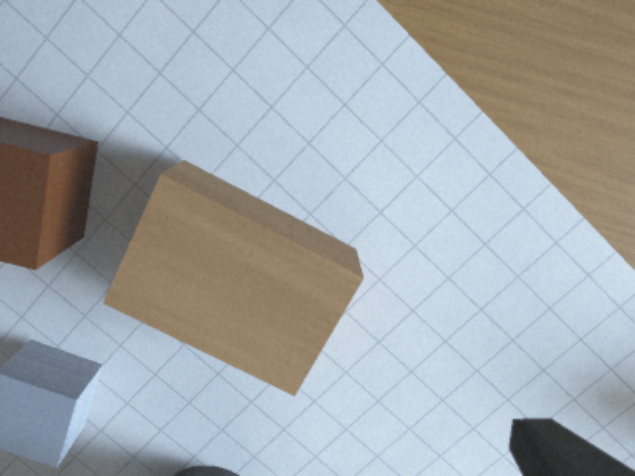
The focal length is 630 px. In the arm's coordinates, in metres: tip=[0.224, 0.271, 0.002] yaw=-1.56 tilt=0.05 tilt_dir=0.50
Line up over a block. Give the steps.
Block: at (235, 276)
Where the gripper would land: (273, 283)
Error right in the image ≈ -0.013 m
Error up in the image ≈ 0.002 m
Image right, in the arm's axes = (cos(yaw), sin(yaw)) = (cos(-1.56), sin(-1.56)) = (0.011, -1.000)
Image up, in the arm's axes = (-sin(yaw), cos(yaw)) = (1.000, 0.011)
Move = error right × image right + error up × image up = -0.013 × (0.011, -1.000) + 0.002 × (1.000, 0.011) = (0.002, 0.013) m
New position = tip + move = (0.224, 0.271) + (0.002, 0.013) = (0.226, 0.284) m
Length of the move = √(0.002² + 0.013²) = 0.013 m
Lined up before moving (within 0.02 m)? 0.013 < 0.02, so yes
